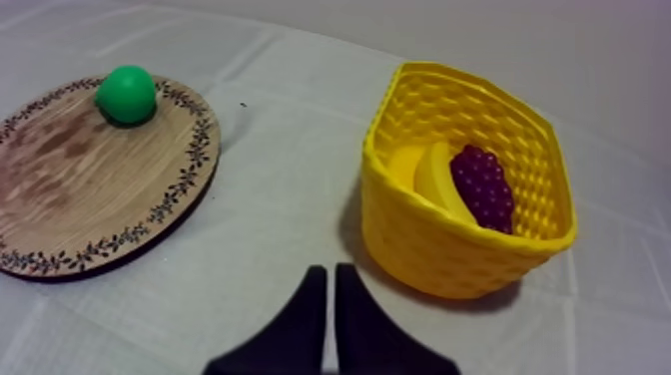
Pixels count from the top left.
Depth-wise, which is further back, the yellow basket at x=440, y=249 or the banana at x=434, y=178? The banana lies farther out.
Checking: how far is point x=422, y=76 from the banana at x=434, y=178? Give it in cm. It's about 10.5 cm.
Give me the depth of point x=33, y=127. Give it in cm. Around 34.5 cm.
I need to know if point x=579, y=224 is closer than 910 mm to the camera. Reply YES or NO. YES
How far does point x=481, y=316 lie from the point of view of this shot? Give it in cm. Depth: 30.5 cm.
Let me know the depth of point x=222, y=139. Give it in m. Roughly 0.393 m from the viewpoint.
